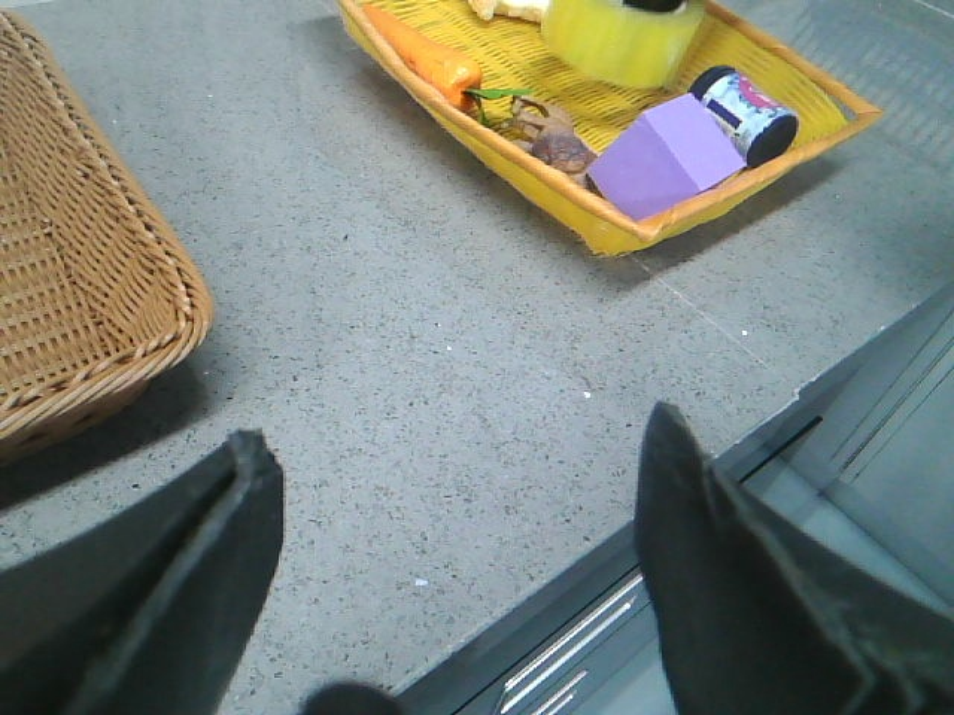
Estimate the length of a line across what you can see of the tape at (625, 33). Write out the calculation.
Real span ≈ 10.7 cm
Opposite edges: (547, 44), (690, 44)
Apparent span = 690 - 547 = 143 px
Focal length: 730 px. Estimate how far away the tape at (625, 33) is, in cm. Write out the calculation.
Depth = focal length × real span / apparent span = 730 × 10.7 / 143 = 54.6 cm
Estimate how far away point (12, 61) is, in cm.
44.5
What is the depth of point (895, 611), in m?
0.071
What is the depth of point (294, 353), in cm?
39.0
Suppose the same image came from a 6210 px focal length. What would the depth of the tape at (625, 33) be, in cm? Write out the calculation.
Depth = focal length × real span / apparent span = 6210 × 10.7 / 143 = 464.7 cm
